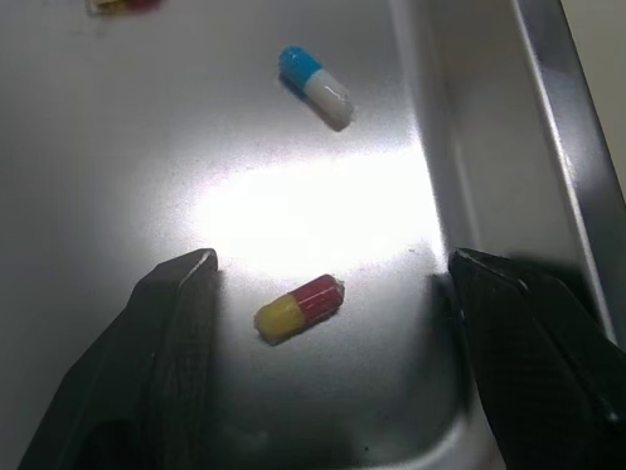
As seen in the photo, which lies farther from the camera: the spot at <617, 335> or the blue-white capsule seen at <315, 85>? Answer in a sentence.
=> Comparing the spot at <617, 335> with the blue-white capsule seen at <315, 85>, the object at greater depth is the blue-white capsule seen at <315, 85>.
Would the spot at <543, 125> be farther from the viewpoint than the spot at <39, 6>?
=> No.
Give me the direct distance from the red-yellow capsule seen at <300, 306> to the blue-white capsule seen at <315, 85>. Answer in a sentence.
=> Measured point to point, the red-yellow capsule seen at <300, 306> and the blue-white capsule seen at <315, 85> are 52 mm apart.
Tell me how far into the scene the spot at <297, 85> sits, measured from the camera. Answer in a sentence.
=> In this image, the depth of the spot at <297, 85> is roughly 119 mm.
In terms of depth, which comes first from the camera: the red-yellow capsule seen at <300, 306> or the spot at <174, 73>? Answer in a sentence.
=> The red-yellow capsule seen at <300, 306> and the spot at <174, 73> differ in depth, and the closer of them is the red-yellow capsule seen at <300, 306>.
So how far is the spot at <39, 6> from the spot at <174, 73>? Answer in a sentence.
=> Between the spot at <39, 6> and the spot at <174, 73>, the distance is 43 mm.
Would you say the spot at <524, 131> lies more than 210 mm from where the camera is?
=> No.
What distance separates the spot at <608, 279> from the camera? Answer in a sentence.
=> From the viewpoint of this photo, the spot at <608, 279> is 84 mm away.
